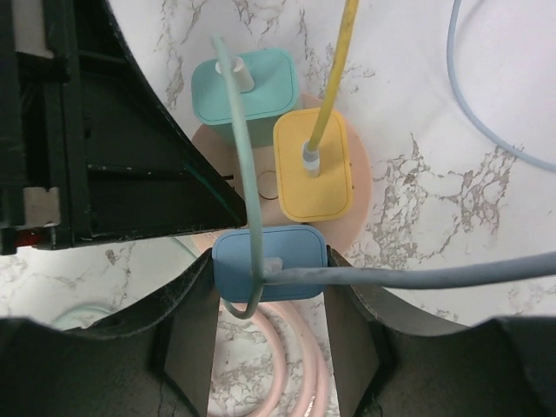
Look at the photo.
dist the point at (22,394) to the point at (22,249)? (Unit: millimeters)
248 mm
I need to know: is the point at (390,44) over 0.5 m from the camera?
no
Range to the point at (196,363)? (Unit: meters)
0.099 m
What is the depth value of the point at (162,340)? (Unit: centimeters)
7.1 cm
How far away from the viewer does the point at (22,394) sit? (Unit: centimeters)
3.7 cm
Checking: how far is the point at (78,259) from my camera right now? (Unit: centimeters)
22.6 cm
